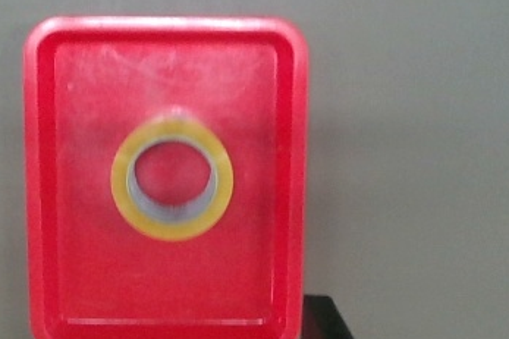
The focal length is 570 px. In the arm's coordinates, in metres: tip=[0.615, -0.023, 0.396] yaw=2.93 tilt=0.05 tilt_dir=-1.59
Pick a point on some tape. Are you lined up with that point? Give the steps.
Tape: pixel (169, 223)
Where the gripper would land: (166, 141)
Gap right in the image: about 0.002 m
Gap up in the image: about -0.076 m
Image right, in the arm's axes = (cos(yaw), sin(yaw)) = (cos(2.93), sin(2.93)) = (-0.978, 0.210)
Image up, in the arm's axes = (-sin(yaw), cos(yaw)) = (-0.210, -0.978)
Move = gap right * image right + gap up * image up = 0.002 * (-0.978, 0.210) + (-0.076) * (-0.210, -0.978) = (0.014, 0.075) m
Goal = tip + move = (0.615, -0.023) + (0.014, 0.075) = (0.629, 0.052) m
Length of the move = sqrt(0.014^2 + 0.075^2) = 0.076 m
Lined up (within 0.02 m)? 0.076 >= 0.02, so no
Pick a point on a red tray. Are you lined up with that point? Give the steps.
Red tray: pixel (126, 283)
Where the gripper would land: (166, 141)
Gap right in the image: about -0.043 m
Gap up in the image: about -0.153 m
Image right, in the arm's axes = (cos(yaw), sin(yaw)) = (cos(2.93), sin(2.93)) = (-0.978, 0.210)
Image up, in the arm's axes = (-sin(yaw), cos(yaw)) = (-0.210, -0.978)
Move = gap right * image right + gap up * image up = -0.043 * (-0.978, 0.210) + (-0.153) * (-0.210, -0.978) = (0.074, 0.141) m
Goal = tip + move = (0.615, -0.023) + (0.074, 0.141) = (0.689, 0.118) m
Length of the move = sqrt(0.074^2 + 0.141^2) = 0.159 m
Lined up (within 0.02 m)? 0.159 >= 0.02, so no
